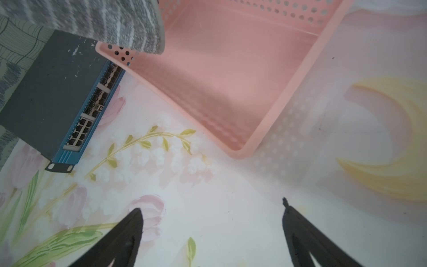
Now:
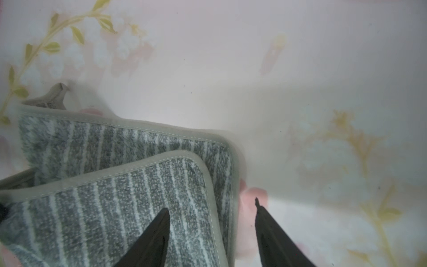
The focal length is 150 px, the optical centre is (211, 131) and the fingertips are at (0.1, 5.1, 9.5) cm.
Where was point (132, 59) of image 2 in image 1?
[197, 176]
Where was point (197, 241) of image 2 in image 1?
out of view
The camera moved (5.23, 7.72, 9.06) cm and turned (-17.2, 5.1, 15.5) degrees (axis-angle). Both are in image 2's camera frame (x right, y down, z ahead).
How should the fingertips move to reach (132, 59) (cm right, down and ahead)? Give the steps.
Match in image 1: (197, 176)
Lens distortion: small, but non-square pixels can throw off triangulation
Depth ≈ 17.0 cm
Right of the camera ≈ -9.0 cm
Down from the camera ≈ -7.7 cm
Offset = (right, down, depth) - fingertips = (-9.0, -7.7, 17.0) - (0.1, 5.1, 9.5) = (-9.1, -12.8, 7.5) cm
Is that point where the fingertips would close? no
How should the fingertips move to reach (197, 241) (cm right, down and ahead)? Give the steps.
Match in image 1: out of view, so can't triangulate
Depth ≈ 14.7 cm
Right of the camera ≈ -1.3 cm
Down from the camera ≈ 10.1 cm
Offset = (right, down, depth) - fingertips = (-1.3, 10.1, 14.7) - (0.1, 5.1, 9.5) = (-1.4, 5.0, 5.2) cm
Is that point where the fingertips would close? no
